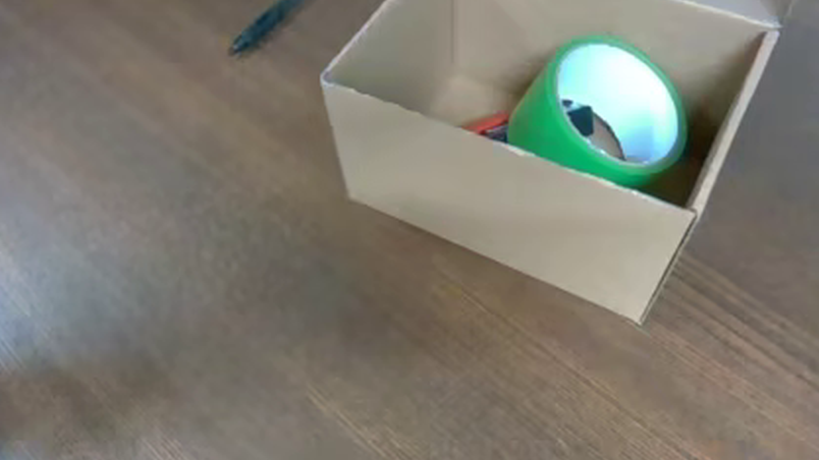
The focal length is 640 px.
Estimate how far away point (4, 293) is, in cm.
37.8
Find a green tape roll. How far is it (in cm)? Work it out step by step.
Pixel: (601, 75)
Endpoints: (537, 79), (685, 143)
Apparent size = √((685 - 537)² + (143 - 79)²) = 161 px
Physical size ≈ 8.9 cm
Depth = focal length × physical size / apparent size = 640 × 8.9 / 161 = 35.4 cm
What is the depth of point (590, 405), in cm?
33.0
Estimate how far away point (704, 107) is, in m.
0.373
